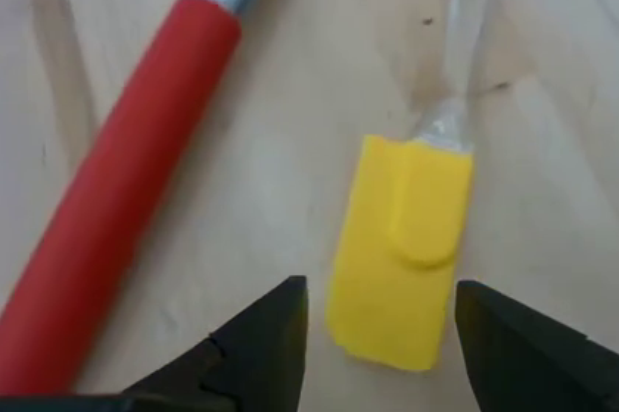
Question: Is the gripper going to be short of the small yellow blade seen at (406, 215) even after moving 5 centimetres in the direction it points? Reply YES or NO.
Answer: NO

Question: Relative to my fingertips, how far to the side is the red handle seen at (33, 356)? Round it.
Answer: left 0.08 metres

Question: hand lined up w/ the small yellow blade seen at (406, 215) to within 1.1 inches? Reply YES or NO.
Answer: YES

